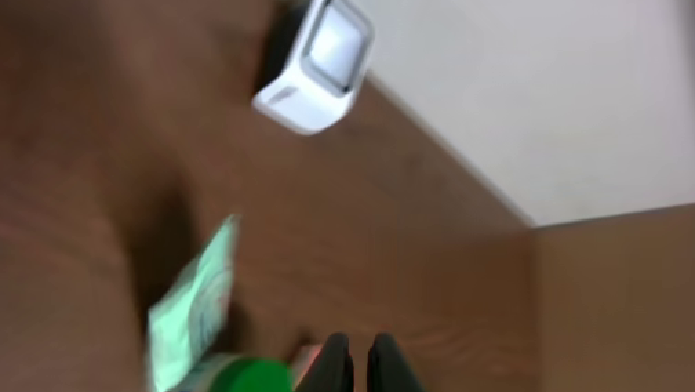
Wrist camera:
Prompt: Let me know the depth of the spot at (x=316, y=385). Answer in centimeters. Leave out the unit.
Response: 7.0

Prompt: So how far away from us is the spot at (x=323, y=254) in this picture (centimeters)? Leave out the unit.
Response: 49.2

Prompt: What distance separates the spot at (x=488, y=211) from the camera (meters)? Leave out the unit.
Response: 0.857

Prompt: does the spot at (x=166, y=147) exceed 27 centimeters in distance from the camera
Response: Yes.

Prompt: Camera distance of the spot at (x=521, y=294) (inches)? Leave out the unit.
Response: 35.9

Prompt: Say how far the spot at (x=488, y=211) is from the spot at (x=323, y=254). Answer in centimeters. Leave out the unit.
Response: 47.2

